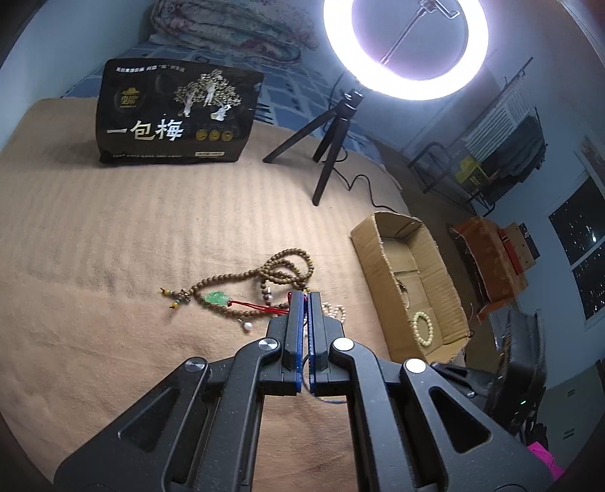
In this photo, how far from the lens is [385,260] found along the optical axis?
1.013 ft

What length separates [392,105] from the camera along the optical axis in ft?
5.25

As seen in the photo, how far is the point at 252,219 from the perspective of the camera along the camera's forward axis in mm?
318

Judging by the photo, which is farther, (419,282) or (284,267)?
(419,282)

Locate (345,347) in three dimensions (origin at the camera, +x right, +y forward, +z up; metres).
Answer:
(0.015, 0.075, -0.038)

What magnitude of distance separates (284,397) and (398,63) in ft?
1.49

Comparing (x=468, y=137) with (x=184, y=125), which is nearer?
(x=184, y=125)

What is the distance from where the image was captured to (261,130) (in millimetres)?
455

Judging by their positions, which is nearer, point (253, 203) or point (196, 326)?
point (196, 326)

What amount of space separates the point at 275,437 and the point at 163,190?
326 millimetres

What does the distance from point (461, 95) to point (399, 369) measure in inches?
94.83

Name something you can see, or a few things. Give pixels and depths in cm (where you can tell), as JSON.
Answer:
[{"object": "red cord", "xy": [257, 307]}, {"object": "black tripod", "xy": [333, 125]}, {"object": "green jade pendant", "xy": [216, 298], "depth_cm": 23.4}, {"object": "black snack bag", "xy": [178, 117], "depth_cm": 25.4}]

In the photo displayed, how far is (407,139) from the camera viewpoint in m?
1.92

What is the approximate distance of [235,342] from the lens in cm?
21.7

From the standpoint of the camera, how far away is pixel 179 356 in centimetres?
18.1

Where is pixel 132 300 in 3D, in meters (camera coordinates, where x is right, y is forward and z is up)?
(-0.173, 0.184, -0.062)

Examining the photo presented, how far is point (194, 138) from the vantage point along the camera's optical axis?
0.932 ft

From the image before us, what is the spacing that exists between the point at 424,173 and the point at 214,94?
89.32 inches
